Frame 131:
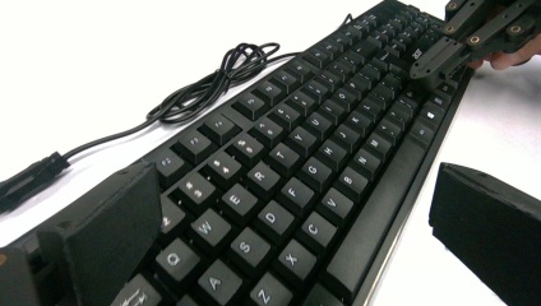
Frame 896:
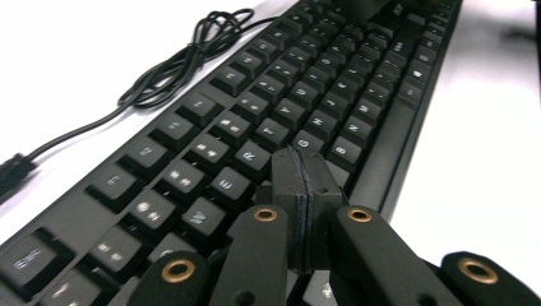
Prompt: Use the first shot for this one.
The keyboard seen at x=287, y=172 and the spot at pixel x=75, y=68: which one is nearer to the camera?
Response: the keyboard seen at x=287, y=172

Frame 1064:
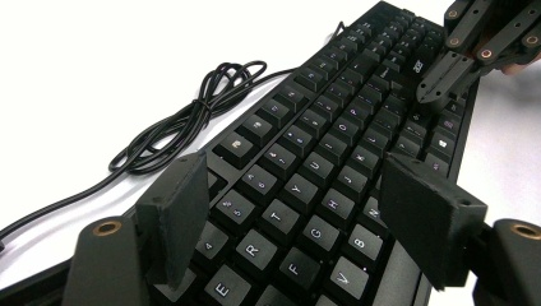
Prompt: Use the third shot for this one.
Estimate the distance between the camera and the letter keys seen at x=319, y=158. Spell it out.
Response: one hundred fifty-three millimetres

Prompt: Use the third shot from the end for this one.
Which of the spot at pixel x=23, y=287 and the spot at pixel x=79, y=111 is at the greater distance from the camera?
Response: the spot at pixel x=79, y=111

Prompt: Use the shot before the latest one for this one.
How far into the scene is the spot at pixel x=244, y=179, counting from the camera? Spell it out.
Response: one hundred thirty millimetres

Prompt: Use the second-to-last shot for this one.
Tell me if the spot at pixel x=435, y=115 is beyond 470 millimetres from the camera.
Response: no

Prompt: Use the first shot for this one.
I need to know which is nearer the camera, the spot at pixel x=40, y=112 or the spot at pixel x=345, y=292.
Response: the spot at pixel x=345, y=292

